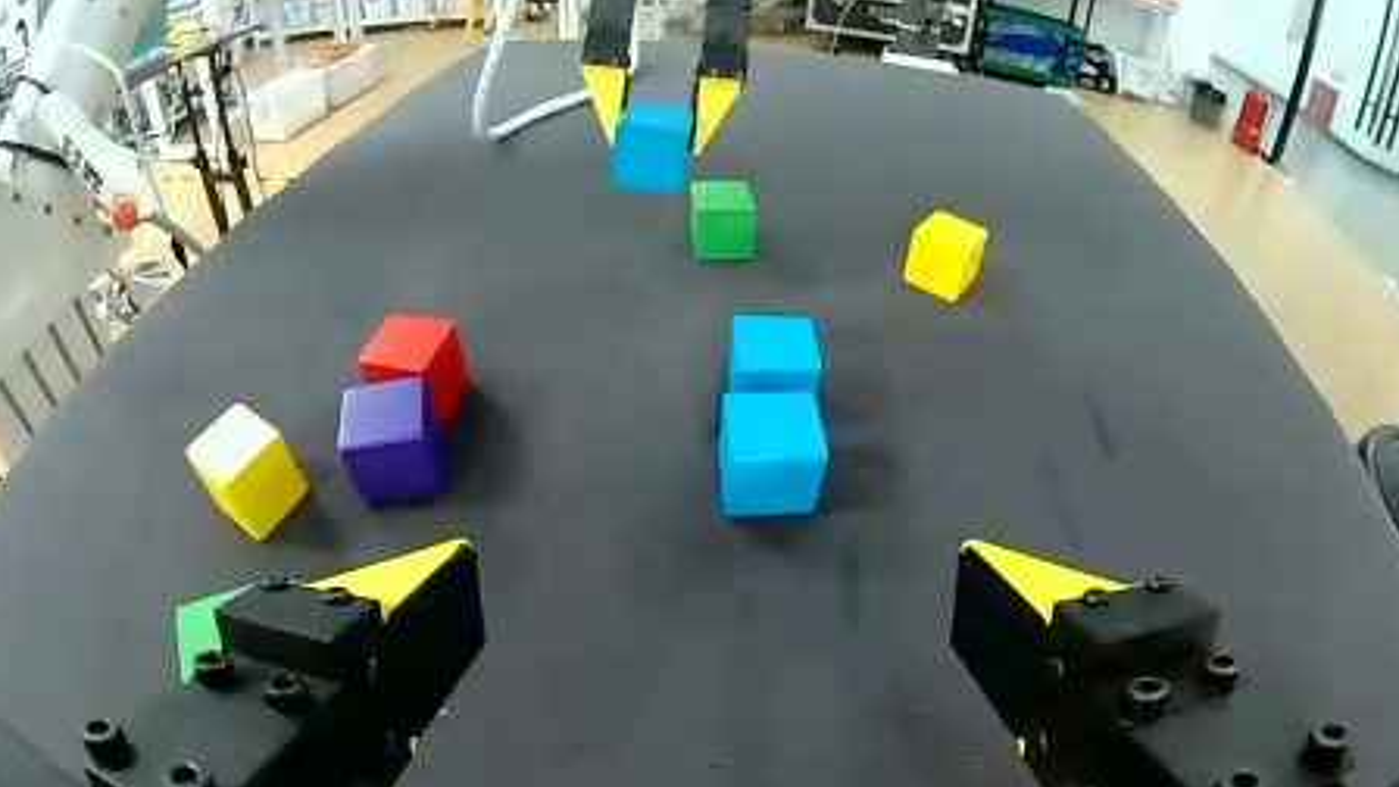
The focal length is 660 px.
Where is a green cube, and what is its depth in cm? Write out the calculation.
Location: (726, 220)
Edges: (722, 179), (722, 260)
Apparent span = 260 - 179 = 81 px
Physical span: about 4.2 cm
Distance from the camera = focal length * physical span / apparent span = 660 * 4.2 / 81 = 34.2 cm
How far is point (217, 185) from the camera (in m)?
1.218
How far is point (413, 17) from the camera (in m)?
3.921
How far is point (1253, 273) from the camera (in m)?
2.022
